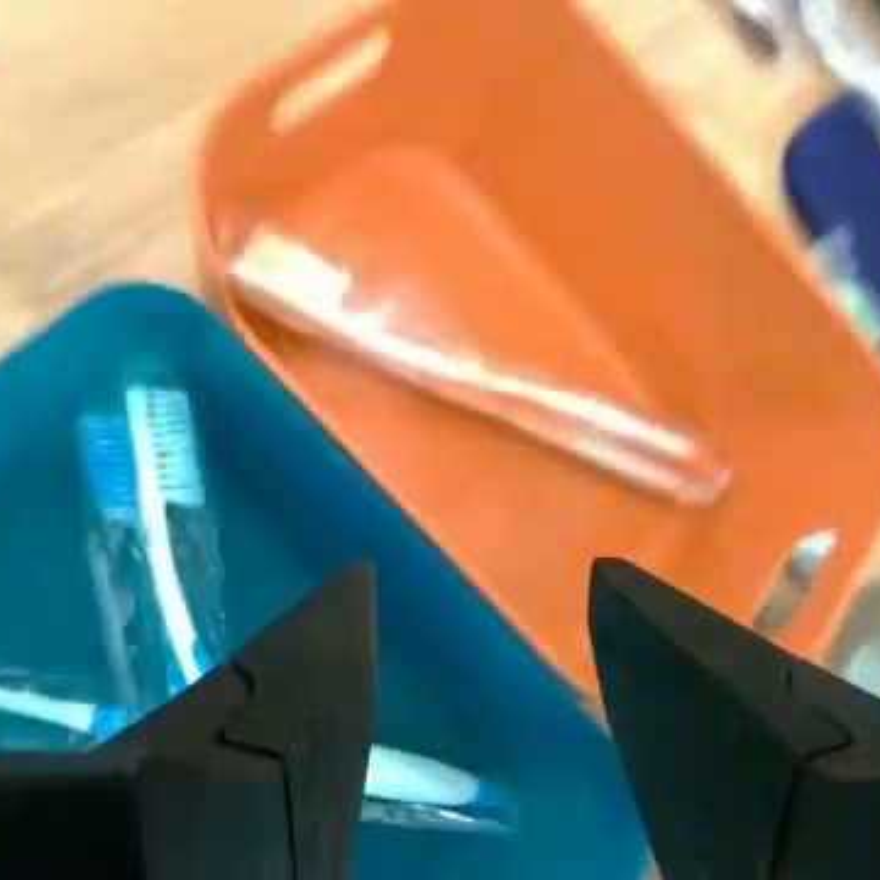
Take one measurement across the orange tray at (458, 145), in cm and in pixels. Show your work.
Actual span ≈ 20.5 cm
Edge pixels: (304, 50), (827, 642)
Span in pixels = √((827 − 304)² + (642 − 50)²) = 790 px
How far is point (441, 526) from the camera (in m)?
0.255
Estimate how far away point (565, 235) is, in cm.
27.7
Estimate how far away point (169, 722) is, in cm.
6.4
